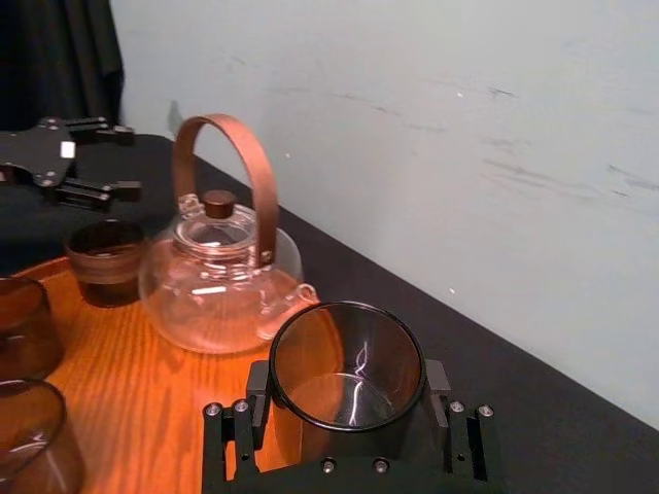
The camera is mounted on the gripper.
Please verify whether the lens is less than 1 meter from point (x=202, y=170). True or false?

True

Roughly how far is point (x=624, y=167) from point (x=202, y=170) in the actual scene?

0.623 meters

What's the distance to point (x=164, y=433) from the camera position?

0.282 meters

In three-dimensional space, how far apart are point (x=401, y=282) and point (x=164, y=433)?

0.292 meters

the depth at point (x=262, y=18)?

0.543 meters

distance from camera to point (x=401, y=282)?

0.475 meters

